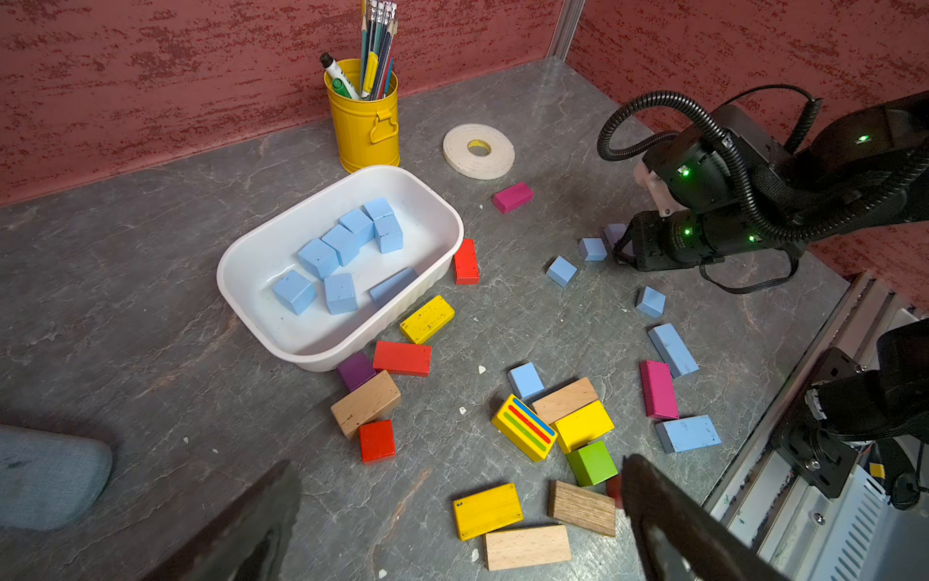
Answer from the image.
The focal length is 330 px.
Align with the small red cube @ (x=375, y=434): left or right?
Left.

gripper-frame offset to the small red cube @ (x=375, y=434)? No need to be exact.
Left: 78 mm, down: 158 mm, forward: 147 mm.

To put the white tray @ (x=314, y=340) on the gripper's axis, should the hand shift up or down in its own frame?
Down.

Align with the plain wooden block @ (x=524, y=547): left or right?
Right.

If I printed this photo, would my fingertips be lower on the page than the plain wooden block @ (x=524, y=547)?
No.

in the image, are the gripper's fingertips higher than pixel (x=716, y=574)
Yes.

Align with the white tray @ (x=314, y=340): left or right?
Left.

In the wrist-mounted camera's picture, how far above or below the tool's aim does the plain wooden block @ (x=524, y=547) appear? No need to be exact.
Down: 229 mm.

